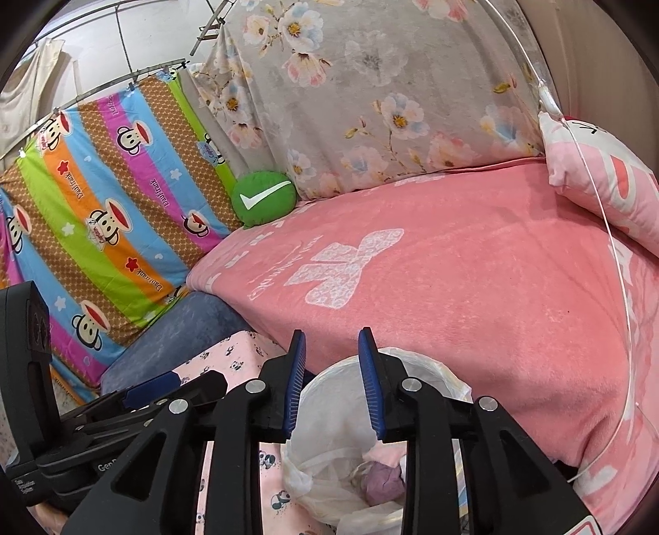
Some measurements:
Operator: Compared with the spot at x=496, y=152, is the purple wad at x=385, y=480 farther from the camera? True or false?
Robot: False.
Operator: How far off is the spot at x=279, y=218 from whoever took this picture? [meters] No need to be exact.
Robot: 1.24 m.
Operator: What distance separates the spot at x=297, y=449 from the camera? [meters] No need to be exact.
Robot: 0.28 m.
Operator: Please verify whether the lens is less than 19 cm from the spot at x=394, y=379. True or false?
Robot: True.
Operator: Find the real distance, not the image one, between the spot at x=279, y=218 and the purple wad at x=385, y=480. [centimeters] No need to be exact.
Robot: 117 cm.
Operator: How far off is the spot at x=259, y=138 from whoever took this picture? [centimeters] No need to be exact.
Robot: 109 cm.
